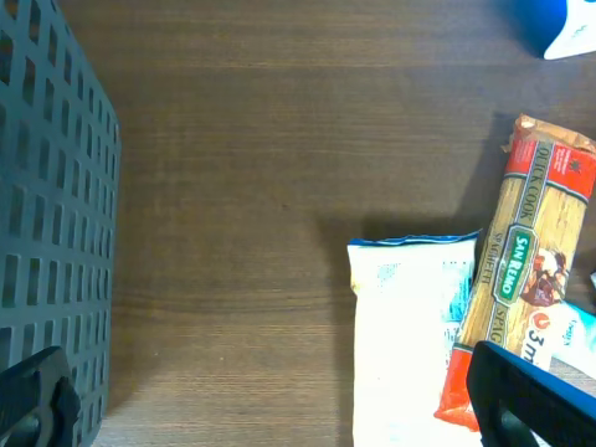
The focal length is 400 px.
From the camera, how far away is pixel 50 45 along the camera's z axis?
25.1 centimetres

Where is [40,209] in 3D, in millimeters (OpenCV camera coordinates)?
(-158, -9, 236)

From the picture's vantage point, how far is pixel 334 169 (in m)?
0.441

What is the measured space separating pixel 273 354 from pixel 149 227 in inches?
7.26

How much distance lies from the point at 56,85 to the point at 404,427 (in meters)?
0.411

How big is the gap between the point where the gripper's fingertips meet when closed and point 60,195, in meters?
0.236

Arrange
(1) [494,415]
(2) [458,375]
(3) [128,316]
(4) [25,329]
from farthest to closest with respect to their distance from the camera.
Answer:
(3) [128,316]
(2) [458,375]
(4) [25,329]
(1) [494,415]

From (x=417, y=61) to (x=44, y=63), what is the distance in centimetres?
38.3

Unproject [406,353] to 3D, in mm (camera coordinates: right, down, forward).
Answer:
(101, 122, 383)

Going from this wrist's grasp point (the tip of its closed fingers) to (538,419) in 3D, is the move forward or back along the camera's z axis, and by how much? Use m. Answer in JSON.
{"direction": "back", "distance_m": 0.021}

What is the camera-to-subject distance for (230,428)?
1.276ft

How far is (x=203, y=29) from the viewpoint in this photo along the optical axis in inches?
18.20

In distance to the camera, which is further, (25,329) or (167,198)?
(167,198)

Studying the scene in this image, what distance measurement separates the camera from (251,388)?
1.302ft

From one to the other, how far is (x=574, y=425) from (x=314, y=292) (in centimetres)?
35.3

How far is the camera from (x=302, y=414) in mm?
395

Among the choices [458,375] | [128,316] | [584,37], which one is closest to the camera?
[458,375]

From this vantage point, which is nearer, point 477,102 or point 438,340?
point 438,340

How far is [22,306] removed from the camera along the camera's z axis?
0.215 m

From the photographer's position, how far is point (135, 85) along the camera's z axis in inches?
17.56

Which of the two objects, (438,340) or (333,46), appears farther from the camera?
(333,46)

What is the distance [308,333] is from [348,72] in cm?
29.1

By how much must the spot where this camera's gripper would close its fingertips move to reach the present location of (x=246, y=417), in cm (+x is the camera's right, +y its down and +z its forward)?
(-4.4, 15.7, 29.7)

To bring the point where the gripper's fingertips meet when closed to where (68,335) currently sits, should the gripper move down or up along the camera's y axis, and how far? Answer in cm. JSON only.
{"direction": "down", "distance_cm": 4.8}

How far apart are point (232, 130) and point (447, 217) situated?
0.250 metres

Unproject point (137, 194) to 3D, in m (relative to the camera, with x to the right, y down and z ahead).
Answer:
(-0.174, -0.031, 0.424)

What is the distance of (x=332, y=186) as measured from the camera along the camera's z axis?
43.7 cm
